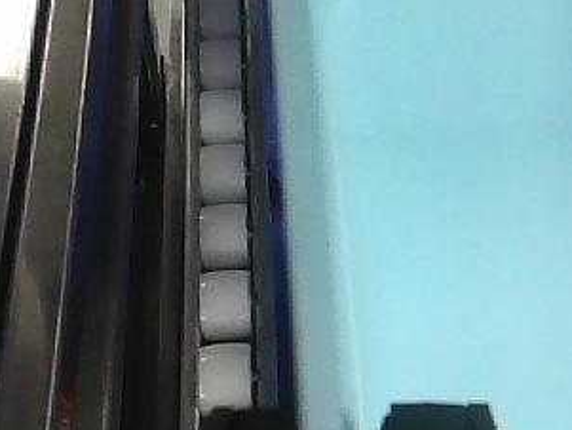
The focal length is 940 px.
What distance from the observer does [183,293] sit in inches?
16.04

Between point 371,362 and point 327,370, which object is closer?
point 327,370

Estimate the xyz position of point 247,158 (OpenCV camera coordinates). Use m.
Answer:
(-0.018, -0.026, 0.433)

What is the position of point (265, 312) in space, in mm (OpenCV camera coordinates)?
(-9, 41, 391)

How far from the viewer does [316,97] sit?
134mm

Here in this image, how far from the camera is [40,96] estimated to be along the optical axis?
43.0cm

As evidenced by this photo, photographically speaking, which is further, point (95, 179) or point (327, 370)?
point (95, 179)

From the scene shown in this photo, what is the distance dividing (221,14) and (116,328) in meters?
0.19

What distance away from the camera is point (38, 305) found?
37.6cm

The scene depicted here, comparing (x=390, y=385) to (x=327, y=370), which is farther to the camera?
(x=390, y=385)

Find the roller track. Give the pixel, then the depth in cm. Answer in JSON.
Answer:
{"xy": [225, 162], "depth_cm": 43.2}

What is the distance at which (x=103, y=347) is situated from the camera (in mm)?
387

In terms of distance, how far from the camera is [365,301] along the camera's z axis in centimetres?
24.0

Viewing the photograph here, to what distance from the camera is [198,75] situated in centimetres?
46.8

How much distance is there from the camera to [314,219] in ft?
0.40

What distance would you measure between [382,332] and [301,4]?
0.362 ft

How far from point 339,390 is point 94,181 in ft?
1.09

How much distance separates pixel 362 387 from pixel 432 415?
12.8cm
